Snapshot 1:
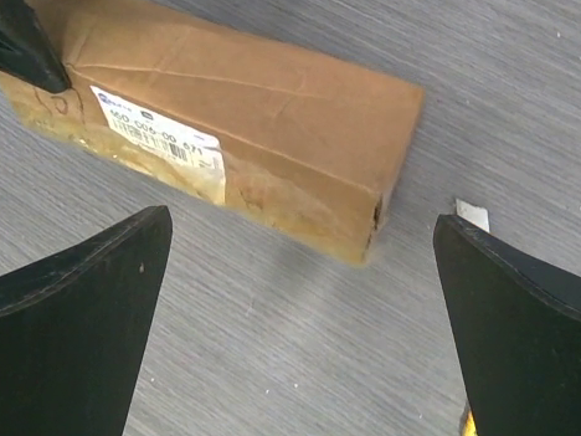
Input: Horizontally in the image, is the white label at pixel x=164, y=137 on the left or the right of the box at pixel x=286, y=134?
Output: left
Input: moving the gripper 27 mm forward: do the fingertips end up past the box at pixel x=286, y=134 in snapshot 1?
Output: Nope.
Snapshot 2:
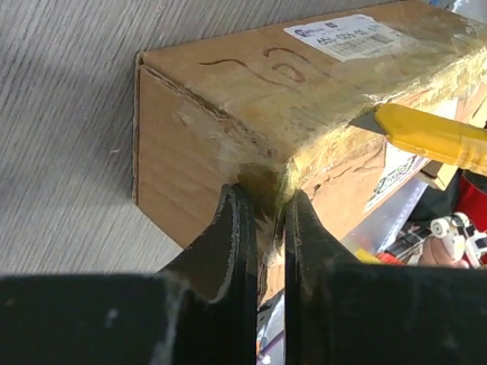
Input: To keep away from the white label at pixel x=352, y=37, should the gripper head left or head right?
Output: left
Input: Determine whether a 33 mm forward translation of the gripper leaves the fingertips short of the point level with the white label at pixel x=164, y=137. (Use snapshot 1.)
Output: Yep.
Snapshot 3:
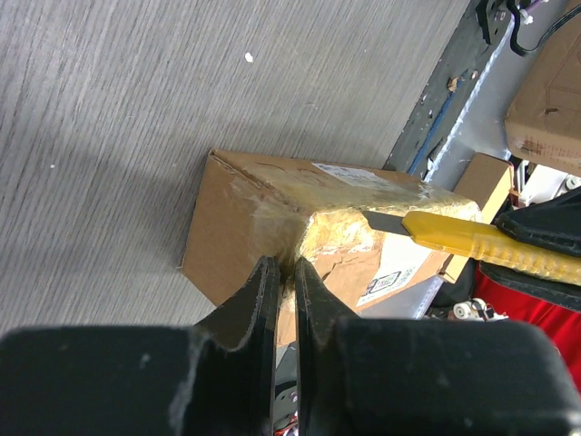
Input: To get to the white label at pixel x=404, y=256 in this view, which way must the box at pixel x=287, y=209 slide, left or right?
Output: right
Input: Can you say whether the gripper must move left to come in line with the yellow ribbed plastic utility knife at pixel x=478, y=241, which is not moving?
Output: Nope.
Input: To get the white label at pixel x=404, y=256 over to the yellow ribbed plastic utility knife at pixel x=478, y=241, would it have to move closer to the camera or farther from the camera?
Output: closer
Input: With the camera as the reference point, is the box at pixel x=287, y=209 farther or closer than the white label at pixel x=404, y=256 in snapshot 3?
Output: closer
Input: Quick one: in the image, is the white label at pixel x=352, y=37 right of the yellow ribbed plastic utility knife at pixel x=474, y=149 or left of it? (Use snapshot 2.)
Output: left
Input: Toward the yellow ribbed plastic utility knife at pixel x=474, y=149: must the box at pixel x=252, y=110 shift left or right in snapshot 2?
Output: right
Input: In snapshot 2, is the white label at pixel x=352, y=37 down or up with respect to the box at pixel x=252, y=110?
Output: up
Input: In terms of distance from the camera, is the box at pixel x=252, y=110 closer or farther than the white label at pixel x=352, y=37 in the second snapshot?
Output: closer
